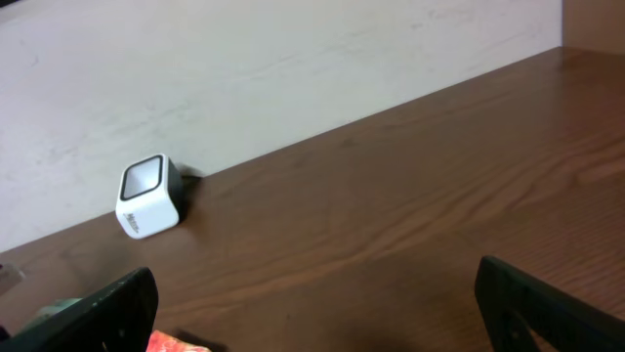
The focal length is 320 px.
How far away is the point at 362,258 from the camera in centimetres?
31.7

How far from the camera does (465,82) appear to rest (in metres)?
0.58

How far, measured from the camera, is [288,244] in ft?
1.22

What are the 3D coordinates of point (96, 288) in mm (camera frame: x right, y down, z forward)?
(-290, 155, 426)

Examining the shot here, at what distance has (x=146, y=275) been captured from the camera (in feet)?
0.30

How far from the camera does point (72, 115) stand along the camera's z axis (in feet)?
1.80

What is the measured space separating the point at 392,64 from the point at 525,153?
281 millimetres

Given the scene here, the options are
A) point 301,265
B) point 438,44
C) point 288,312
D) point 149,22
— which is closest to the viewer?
point 288,312

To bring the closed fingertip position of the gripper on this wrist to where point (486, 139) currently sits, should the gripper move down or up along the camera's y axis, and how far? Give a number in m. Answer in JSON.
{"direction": "up", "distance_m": 0.081}

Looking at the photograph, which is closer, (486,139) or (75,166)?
(486,139)

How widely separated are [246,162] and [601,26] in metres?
0.62

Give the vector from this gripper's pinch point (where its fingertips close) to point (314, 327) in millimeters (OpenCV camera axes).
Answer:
(5, 96, 176)

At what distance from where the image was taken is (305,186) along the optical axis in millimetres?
466

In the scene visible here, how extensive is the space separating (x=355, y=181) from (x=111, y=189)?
1.612 feet

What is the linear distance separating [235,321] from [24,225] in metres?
0.61

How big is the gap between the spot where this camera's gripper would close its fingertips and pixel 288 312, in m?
0.22

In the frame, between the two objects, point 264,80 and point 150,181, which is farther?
point 264,80

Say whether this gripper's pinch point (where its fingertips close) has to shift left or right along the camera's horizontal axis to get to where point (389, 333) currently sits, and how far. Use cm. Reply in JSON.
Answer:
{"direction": "right", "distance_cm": 6.2}

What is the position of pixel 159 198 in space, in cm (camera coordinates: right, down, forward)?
(-22.5, 3.5, 47.5)

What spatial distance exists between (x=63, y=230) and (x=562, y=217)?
0.80 m

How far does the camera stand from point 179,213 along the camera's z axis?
497 mm

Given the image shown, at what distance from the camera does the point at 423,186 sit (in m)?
0.38

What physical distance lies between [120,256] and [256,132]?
0.30m

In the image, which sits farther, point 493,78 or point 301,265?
point 493,78

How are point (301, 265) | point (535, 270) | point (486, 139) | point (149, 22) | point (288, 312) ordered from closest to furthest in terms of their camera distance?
1. point (535, 270)
2. point (288, 312)
3. point (301, 265)
4. point (486, 139)
5. point (149, 22)

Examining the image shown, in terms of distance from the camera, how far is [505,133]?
0.41m

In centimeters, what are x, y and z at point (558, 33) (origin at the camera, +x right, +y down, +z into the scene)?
(44.9, -25.4, 56.6)
